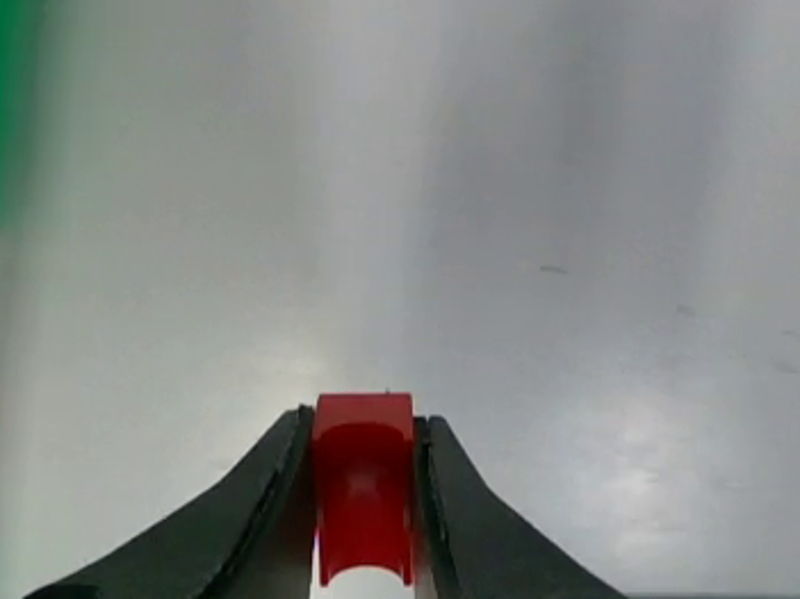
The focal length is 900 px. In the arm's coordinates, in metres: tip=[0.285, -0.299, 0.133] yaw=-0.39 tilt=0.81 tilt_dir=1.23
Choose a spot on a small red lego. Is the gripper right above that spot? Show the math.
Small red lego: at (361, 431)
Spot straight below the gripper: (405, 349)
Error right in the image ≈ 0.001 m
Error up in the image ≈ 0.004 m
Image right, in the arm's axes = (cos(yaw), sin(yaw)) = (cos(-0.39), sin(-0.39)) = (0.925, -0.380)
Image up, in the arm's axes = (-sin(yaw), cos(yaw)) = (0.380, 0.925)
Move = error right · image right + error up · image up = 0.001 · (0.925, -0.380) + 0.004 · (0.380, 0.925) = (0.002, 0.003) m
Goal = tip + move = (0.285, -0.299) + (0.002, 0.003) = (0.287, -0.296) m
Distance to move = √(0.002² + 0.003²) = 0.004 m
Lined up (within 0.02 m)? 0.004 < 0.02, so yes
